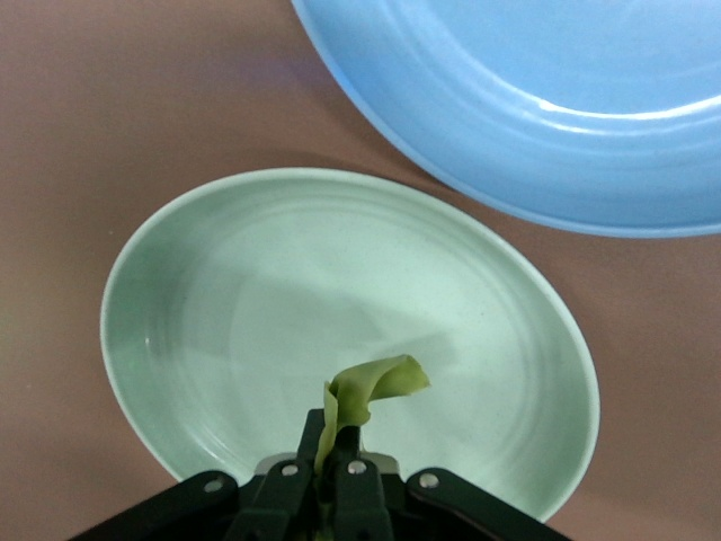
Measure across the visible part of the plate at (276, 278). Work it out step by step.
True size ≈ 18.1 cm
Edge pixels: (103, 307), (590, 360)
Apparent size = √((590 − 103)² + (360 − 307)²) = 490 px
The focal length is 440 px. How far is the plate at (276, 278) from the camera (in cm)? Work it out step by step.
Depth = focal length × true size / apparent size = 440 × 18.1 / 490 = 16.3 cm
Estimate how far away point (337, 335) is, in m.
0.181
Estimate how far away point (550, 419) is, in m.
0.164
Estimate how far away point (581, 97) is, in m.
0.124
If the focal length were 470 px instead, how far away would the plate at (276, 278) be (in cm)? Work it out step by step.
Depth = focal length × true size / apparent size = 470 × 18.1 / 490 = 17.4 cm
